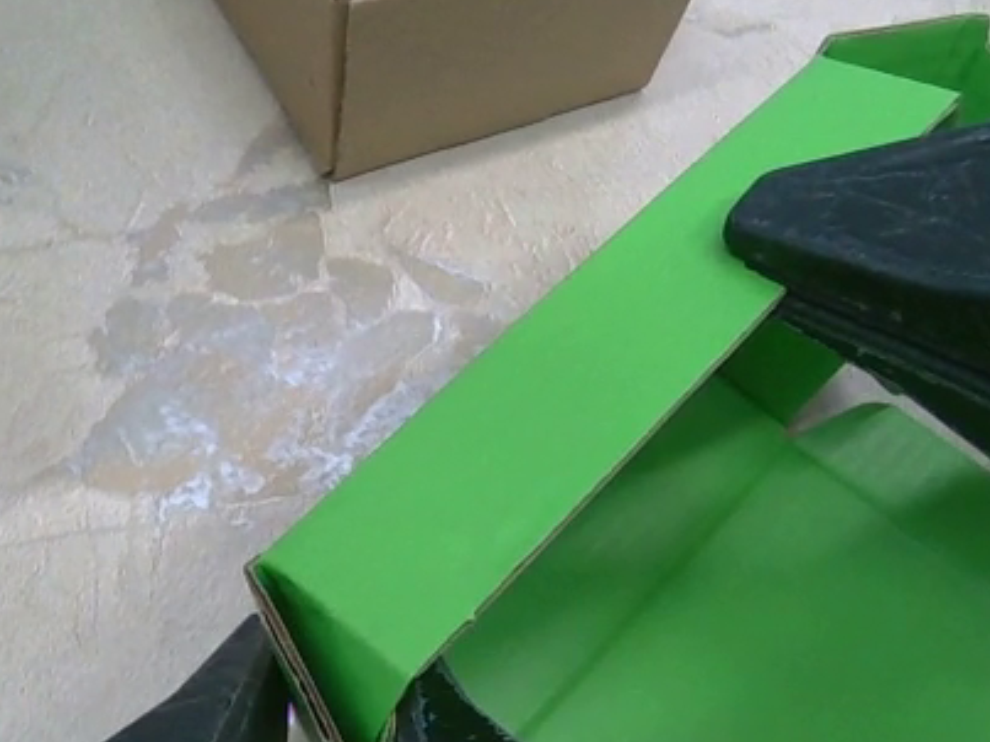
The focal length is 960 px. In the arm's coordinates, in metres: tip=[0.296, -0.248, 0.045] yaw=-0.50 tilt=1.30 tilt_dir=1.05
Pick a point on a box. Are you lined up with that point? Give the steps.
Box: pixel (411, 20)
Going straight down, the gripper lands at: (338, 642)
Error right in the image ~ 0.012 m
Error up in the image ~ 0.123 m
Image right, in the arm's axes = (cos(yaw), sin(yaw)) = (cos(-0.50), sin(-0.50)) = (0.878, -0.479)
Image up, in the arm's axes = (-sin(yaw), cos(yaw)) = (0.479, 0.878)
Move = error right * image right + error up * image up = 0.012 * (0.878, -0.479) + 0.123 * (0.479, 0.878) = (0.069, 0.102) m
Target = tip + move = (0.296, -0.248) + (0.069, 0.102) = (0.365, -0.146) m
Distance to move = sqrt(0.069**2 + 0.102**2) = 0.123 m
Lined up (within 0.02 m)? 0.123 >= 0.02, so no
